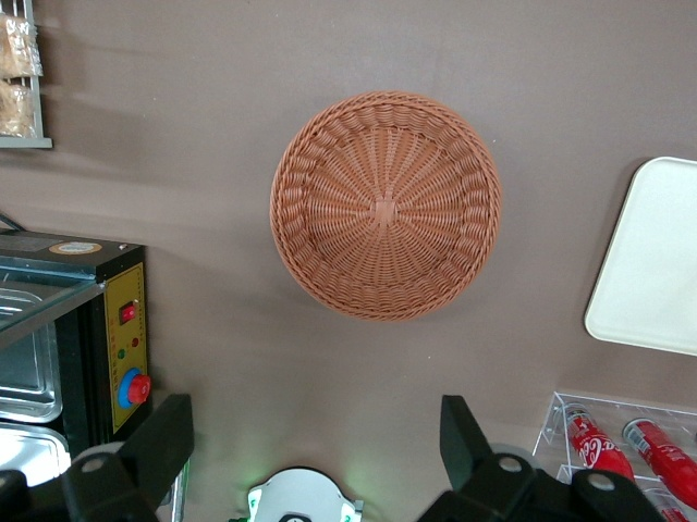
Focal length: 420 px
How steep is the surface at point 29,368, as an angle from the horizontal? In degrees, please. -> 2
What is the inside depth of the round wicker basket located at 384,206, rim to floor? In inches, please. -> 1.9
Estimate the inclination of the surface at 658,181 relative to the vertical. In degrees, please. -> 88
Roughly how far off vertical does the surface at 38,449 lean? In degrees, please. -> 86
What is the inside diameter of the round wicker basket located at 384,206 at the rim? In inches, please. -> 10.8
